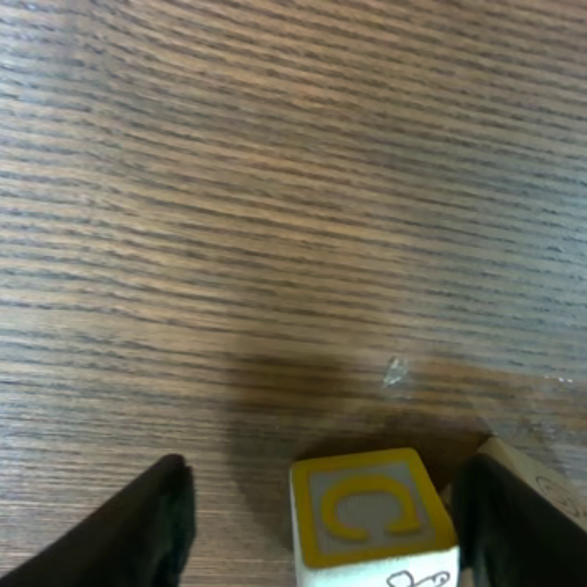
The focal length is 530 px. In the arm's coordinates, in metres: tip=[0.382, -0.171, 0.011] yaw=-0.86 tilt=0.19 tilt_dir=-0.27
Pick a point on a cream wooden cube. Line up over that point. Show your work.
Cream wooden cube: at (375, 540)
Spot straight below the gripper: (313, 414)
Gap right in the picture ≈ 0.009 m
Gap up in the picture ≈ -0.011 m
Picture right, in the arm's axes = (cos(yaw), sin(yaw)) = (cos(-0.86), sin(-0.86)) = (0.652, -0.758)
Picture up, in the arm's axes = (-sin(yaw), cos(yaw)) = (0.758, 0.652)
Move = gap right × picture right + gap up × picture up = 0.009 × (0.652, -0.758) + (-0.011) × (0.758, 0.652) = (-0.002, -0.014) m
New position = tip + move = (0.382, -0.171) + (-0.002, -0.014) = (0.380, -0.185) m
Distance to move = √((-0.002)² + (-0.014)²) = 0.014 m
Already lined up (within 0.02 m)? 0.014 < 0.02, so yes
